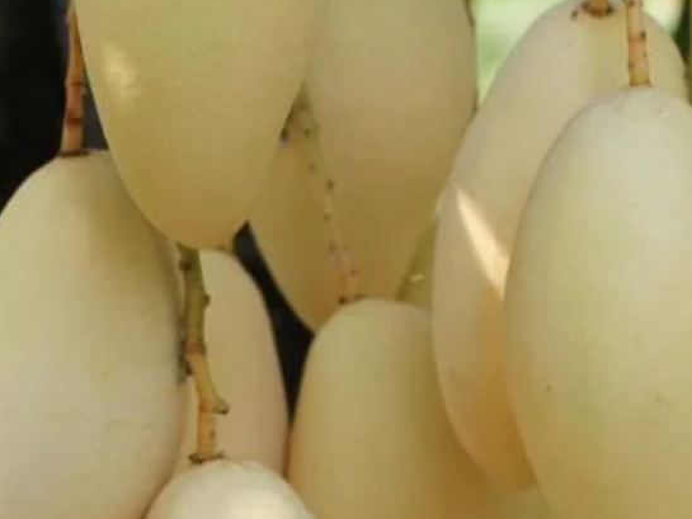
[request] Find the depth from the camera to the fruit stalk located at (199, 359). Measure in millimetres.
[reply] 813
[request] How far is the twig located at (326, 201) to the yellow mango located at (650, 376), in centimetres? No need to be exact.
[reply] 14
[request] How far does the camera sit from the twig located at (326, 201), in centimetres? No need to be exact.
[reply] 88
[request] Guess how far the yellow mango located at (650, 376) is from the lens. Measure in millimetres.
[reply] 770
